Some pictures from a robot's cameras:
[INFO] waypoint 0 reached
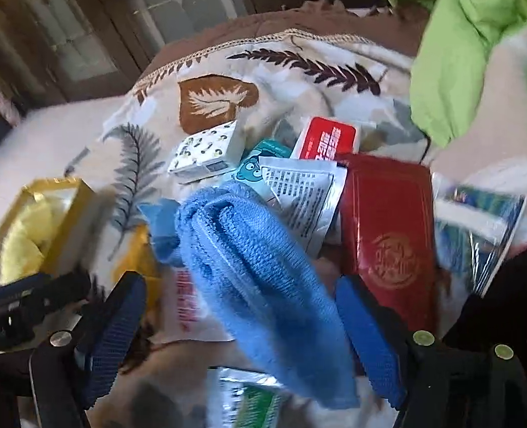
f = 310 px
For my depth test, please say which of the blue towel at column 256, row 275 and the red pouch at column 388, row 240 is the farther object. The red pouch.
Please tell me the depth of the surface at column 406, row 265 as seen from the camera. About 19.0 cm.
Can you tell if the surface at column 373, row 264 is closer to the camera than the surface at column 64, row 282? No.
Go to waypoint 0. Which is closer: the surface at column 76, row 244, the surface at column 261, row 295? The surface at column 261, row 295.
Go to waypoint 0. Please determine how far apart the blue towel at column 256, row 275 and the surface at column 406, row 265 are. About 10.5 cm.
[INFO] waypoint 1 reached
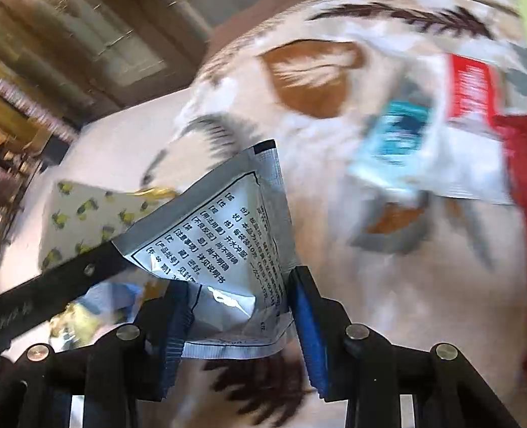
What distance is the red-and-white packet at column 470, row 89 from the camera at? About 16.2 cm.
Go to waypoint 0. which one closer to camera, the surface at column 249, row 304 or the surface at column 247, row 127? The surface at column 249, row 304.
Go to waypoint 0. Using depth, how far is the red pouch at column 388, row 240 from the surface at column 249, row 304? About 10.6 cm.
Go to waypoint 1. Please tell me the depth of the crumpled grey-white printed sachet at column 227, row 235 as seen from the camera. About 9.7 cm.
